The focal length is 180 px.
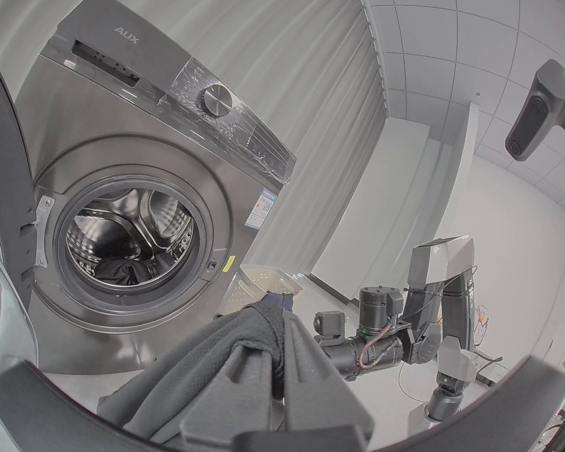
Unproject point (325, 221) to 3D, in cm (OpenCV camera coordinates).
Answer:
(53.5, -6.0, 224.4)

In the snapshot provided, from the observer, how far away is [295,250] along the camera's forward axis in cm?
200.2

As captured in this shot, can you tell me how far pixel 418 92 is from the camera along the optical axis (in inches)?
66.22

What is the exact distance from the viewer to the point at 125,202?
0.452 meters

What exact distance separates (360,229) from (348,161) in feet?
3.185

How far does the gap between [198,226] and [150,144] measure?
19.6 centimetres

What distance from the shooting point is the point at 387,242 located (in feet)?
7.717

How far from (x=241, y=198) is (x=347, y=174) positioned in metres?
1.999

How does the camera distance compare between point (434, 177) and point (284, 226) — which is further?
point (434, 177)

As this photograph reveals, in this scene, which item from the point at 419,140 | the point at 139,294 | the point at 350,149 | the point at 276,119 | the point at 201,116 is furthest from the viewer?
the point at 419,140

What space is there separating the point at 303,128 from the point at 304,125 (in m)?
0.019

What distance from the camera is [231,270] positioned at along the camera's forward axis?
0.521 metres

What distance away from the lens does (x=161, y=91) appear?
0.200m

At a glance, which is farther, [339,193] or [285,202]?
[339,193]

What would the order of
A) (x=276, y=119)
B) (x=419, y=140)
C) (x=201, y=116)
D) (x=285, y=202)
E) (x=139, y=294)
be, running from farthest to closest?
(x=419, y=140)
(x=285, y=202)
(x=276, y=119)
(x=139, y=294)
(x=201, y=116)

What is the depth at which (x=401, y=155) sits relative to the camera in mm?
2336

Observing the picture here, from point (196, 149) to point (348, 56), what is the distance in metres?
1.811

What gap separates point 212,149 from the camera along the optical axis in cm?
31.8

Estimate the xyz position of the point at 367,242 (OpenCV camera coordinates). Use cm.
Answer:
(117.2, 23.0, 239.9)

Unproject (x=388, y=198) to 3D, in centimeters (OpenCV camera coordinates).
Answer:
(149.1, -37.9, 236.0)

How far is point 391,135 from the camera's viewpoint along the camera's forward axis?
241.8 cm

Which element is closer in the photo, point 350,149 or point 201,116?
point 201,116

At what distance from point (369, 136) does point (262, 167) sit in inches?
95.40
